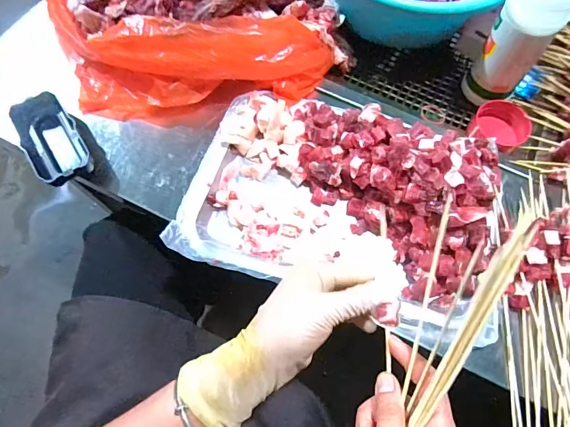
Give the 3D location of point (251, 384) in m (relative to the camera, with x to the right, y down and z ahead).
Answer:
(-0.022, 0.119, 0.260)

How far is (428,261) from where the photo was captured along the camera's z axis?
13.51 inches

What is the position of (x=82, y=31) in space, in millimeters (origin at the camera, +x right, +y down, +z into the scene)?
(-220, -200, 428)

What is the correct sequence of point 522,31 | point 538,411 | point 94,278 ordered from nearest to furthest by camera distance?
point 538,411 → point 522,31 → point 94,278

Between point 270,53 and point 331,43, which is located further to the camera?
point 331,43

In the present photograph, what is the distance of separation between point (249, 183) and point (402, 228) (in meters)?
0.17

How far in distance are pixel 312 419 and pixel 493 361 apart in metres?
0.24

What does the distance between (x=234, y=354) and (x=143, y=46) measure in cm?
32.4

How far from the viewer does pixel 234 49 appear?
396 mm

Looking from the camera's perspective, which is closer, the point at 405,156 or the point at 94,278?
the point at 405,156

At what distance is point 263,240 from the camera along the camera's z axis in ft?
1.21

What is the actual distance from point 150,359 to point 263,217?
19.2 centimetres

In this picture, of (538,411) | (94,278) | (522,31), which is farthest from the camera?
(94,278)

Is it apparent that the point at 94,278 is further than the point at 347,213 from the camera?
Yes

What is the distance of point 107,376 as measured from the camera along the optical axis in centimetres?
38.8

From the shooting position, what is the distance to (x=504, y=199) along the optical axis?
40.3cm

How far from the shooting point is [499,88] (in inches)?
16.95

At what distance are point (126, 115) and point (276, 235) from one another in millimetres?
236

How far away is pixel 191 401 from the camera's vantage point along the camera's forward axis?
0.26 meters

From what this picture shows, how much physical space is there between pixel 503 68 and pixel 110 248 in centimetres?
50.5

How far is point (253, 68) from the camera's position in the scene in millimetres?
409

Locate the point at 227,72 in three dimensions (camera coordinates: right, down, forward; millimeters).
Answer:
(-62, -156, 416)

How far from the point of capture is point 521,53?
1.277 ft
